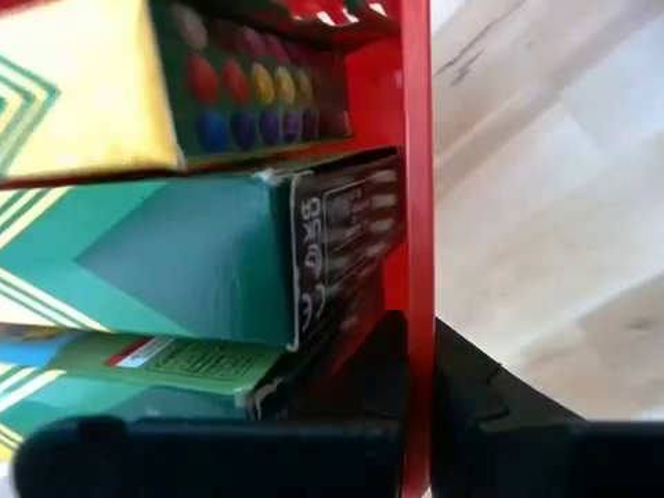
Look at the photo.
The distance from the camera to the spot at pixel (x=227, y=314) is 3.0 inches.
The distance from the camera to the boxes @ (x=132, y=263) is 3.1 inches.
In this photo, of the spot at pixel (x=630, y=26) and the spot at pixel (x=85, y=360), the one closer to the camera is the spot at pixel (x=85, y=360).
